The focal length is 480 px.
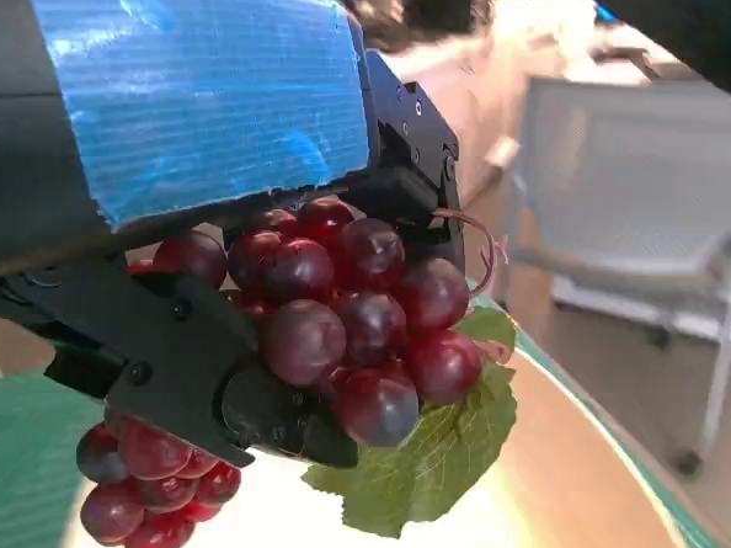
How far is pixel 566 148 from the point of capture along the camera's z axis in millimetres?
1001

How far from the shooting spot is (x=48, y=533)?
25.3 cm

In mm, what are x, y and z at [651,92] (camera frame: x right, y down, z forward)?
(538, -340, 891)

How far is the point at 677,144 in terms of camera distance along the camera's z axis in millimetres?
917

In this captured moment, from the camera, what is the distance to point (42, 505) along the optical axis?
26.7 centimetres

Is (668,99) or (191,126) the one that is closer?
(191,126)

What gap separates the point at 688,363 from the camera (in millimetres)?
1525

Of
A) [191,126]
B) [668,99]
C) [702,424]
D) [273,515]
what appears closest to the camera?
[191,126]

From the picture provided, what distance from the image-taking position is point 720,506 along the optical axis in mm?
1103

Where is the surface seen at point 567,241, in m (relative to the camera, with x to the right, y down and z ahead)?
(0.469, -0.074, 1.107)

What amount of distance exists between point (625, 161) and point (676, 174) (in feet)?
0.32

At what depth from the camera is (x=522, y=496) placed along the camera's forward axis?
0.842 ft

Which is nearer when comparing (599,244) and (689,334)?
(599,244)

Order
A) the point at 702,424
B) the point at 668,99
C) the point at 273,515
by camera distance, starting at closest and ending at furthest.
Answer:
1. the point at 273,515
2. the point at 668,99
3. the point at 702,424

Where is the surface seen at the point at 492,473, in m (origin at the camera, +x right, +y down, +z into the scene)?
(0.072, 0.113, 0.271)

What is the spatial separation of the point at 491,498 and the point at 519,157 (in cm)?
92.6

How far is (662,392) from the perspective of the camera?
142.6 cm

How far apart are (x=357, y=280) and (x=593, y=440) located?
19.0 cm

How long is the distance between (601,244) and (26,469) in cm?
109.1

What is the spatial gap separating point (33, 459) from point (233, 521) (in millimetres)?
141

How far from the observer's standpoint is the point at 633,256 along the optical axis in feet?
3.47

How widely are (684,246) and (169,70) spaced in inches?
46.50

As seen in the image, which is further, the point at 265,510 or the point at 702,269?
the point at 702,269
